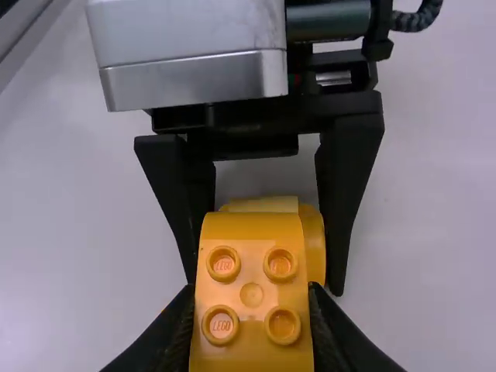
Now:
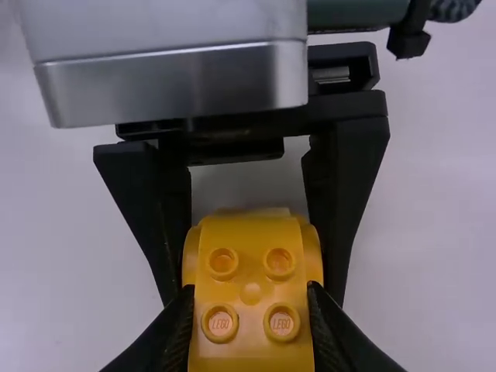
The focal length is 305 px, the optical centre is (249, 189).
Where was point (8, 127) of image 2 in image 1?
[66, 134]
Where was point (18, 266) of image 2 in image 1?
[76, 250]
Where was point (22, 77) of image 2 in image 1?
[78, 91]
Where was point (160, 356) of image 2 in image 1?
on the gripper
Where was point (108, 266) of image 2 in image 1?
[149, 253]
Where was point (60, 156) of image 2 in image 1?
[109, 159]
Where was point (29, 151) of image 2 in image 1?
[83, 154]
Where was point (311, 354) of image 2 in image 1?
on the gripper
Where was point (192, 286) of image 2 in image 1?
on the gripper
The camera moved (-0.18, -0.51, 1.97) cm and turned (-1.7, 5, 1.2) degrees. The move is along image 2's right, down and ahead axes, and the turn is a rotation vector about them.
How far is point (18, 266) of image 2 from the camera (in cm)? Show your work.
Match in image 1: (76, 250)
Lens distortion: small
With the camera's turn undone = (76, 250) rotated by (1.7, -5, -1.2) degrees = (41, 248)
Shift in x = 41 - 18 = 23 px
Pixels from centre = 41 - 249 = -208 px
Depth = (focal length · move right - pixels from centre · move ahead) / shift = (305 · (-0.18) - (-208) · 1.97) / 23 = (-54.9 - (-409.76)) / 23 = 354.86 / 23 = 15.4 cm
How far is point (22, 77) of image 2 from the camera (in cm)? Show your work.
Match in image 1: (78, 91)
Lens distortion: small
With the camera's turn undone = (78, 91) rotated by (1.7, -5, -1.2) degrees = (37, 79)
Shift in x = 37 - 22 = 15 px
Pixels from centre = 37 - 249 = -212 px
Depth = (focal length · move right - pixels from centre · move ahead) / shift = (305 · (-0.18) - (-212) · 1.97) / 15 = (-54.9 - (-417.64)) / 15 = 362.74 / 15 = 24.2 cm
